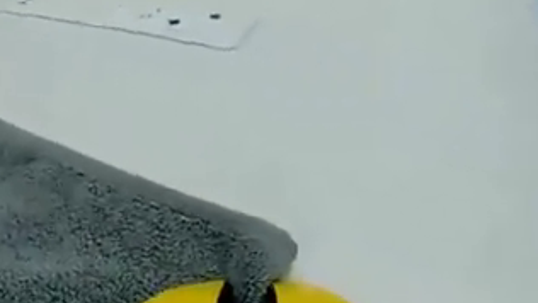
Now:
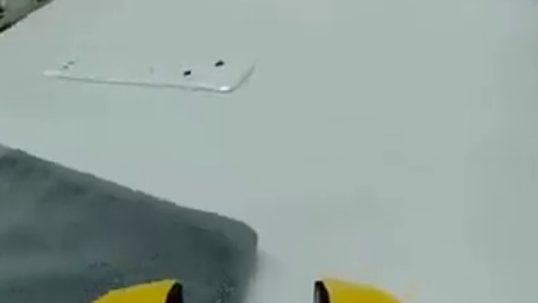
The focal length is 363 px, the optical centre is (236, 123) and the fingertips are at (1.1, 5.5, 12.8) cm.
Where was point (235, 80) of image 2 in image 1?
[234, 38]
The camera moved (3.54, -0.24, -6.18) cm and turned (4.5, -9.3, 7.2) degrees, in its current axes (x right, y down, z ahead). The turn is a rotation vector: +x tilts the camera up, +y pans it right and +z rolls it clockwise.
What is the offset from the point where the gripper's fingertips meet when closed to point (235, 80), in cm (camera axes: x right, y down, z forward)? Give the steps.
In image 1: (234, 38)
Lens distortion: small
Corrected for the turn = (234, 38) rotated by (-4.5, 9.3, -7.2) degrees = (284, 64)
Parallax in x = 284 − 235 = 49 px
Pixels from centre = 284 − 236 = 48 px
Depth = (focal length × move right − pixels from centre × move ahead) ÷ parallax = (363 × 3.54 − 48 × (-6.18)) ÷ 49 = (1285.02 − (-296.64)) ÷ 49 = 1581.66 ÷ 49 = 32.3 cm
Right of the camera = (x − centre x) × depth ÷ focal length = (235 − 236) × 32.3 ÷ 363 = -0.1 cm
Down from the camera = (y − centre y) × depth ÷ focal length = (80 − 123) × 32.3 ÷ 363 = -3.8 cm
Offset = (right, down, depth) − fingertips = (-0.1, -3.8, 32.3) − (1.1, 5.5, 12.8) = (-1.2, -9.3, 19.5) cm
If I closed now, would that point be between the fingertips? no
